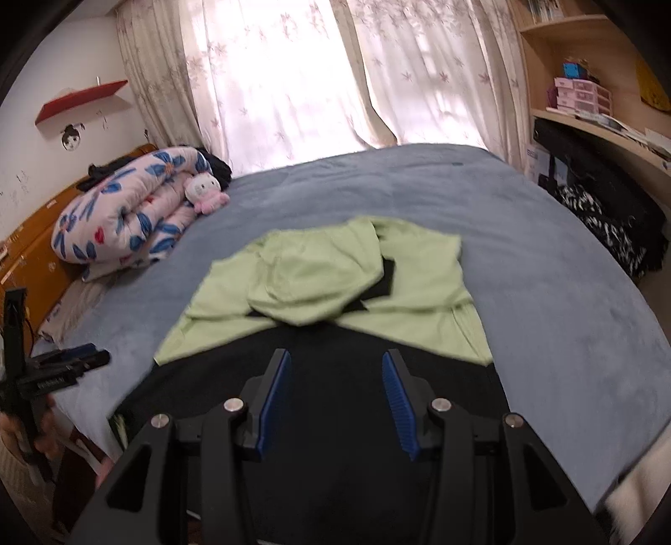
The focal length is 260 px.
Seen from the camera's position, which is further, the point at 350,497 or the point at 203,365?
the point at 203,365

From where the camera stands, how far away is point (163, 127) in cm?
115.2

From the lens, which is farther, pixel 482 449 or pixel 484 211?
pixel 484 211

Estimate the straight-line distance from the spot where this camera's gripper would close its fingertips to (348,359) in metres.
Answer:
0.20

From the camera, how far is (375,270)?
0.44 metres

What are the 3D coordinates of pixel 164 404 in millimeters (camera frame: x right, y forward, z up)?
(-265, 301, -177)

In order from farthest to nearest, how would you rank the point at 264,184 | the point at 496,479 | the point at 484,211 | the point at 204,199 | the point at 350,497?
the point at 264,184, the point at 204,199, the point at 484,211, the point at 350,497, the point at 496,479

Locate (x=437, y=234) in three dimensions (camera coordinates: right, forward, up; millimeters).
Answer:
(211, 508, 115)

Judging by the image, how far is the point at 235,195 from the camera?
1.08m

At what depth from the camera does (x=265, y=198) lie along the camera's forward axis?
93.3 cm

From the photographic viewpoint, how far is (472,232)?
501mm

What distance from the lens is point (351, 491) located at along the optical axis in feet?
0.62

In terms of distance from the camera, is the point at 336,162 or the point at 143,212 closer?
the point at 143,212

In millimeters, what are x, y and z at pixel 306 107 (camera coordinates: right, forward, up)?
(-165, 1124, 966)

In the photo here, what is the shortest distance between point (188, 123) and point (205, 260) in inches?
47.32

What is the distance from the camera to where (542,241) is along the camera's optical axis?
0.42 m

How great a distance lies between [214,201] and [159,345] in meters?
0.74

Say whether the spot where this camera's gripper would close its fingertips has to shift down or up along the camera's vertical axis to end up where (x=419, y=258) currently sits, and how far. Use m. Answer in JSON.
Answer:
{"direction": "up", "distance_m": 0.091}

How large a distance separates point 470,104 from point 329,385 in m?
1.42

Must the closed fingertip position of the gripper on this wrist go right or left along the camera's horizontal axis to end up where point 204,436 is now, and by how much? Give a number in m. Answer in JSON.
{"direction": "left", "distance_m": 0.040}

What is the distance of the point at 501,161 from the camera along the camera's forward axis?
81.1 cm

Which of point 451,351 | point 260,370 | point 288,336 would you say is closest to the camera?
point 451,351

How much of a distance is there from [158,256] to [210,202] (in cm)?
32.9

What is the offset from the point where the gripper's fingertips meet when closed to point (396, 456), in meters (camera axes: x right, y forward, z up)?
(0.057, 0.081, -0.128)

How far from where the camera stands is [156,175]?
728 millimetres

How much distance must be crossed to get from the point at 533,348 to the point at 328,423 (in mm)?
281

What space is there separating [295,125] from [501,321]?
1.37 m
